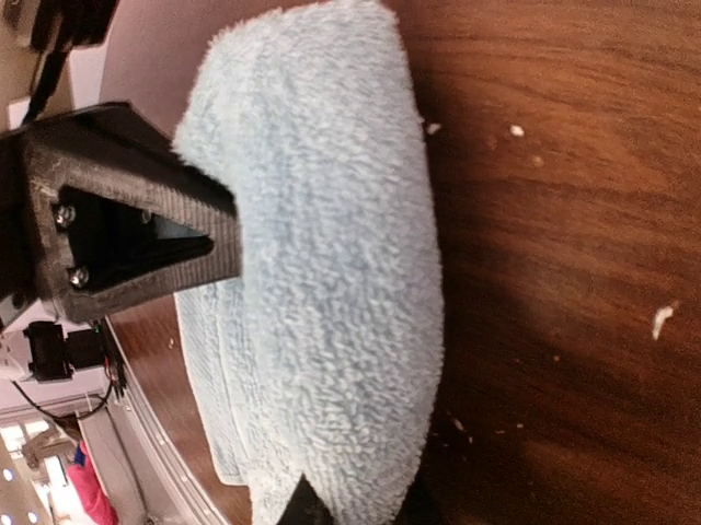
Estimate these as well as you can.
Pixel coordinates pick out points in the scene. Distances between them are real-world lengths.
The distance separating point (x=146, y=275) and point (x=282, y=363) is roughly 0.058 metres.
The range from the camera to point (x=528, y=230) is 0.072 metres.
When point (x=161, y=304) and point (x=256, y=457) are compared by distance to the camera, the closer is point (x=256, y=457).
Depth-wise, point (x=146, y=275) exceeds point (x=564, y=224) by 0.031 metres.
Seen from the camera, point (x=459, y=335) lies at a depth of 0.086 metres.
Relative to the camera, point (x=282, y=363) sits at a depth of 0.069 metres.
